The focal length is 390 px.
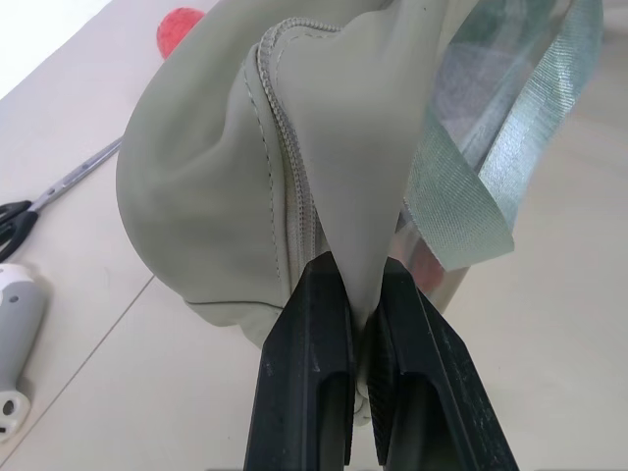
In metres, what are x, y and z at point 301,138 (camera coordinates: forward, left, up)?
(0.068, 0.002, 0.017)

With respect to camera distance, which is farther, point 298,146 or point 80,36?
point 80,36

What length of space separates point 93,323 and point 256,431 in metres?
0.247

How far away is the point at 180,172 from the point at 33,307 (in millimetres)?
236

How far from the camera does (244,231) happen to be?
104 millimetres

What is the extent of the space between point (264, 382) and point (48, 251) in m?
0.317

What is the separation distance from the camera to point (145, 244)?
0.115 metres

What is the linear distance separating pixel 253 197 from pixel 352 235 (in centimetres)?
3.4

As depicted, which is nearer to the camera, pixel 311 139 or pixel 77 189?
pixel 311 139

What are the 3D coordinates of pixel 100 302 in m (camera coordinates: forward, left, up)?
(0.264, 0.146, -0.045)

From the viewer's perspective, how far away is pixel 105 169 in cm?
33.5

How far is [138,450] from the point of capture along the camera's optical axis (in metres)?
0.202

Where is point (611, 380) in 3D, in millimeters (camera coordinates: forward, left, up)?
(151, -117, -56)

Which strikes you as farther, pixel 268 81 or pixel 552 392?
pixel 552 392

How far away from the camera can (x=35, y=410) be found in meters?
0.235

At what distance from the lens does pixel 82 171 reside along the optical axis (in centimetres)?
34.1

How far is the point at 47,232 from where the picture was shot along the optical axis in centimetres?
31.7

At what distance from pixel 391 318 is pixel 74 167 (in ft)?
1.234

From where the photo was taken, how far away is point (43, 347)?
0.258 m

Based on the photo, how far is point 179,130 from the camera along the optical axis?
0.100 m

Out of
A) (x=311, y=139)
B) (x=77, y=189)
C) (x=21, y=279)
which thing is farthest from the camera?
(x=77, y=189)

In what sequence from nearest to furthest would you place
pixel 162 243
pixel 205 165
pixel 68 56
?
pixel 205 165 < pixel 162 243 < pixel 68 56

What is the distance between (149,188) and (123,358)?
17.4 centimetres
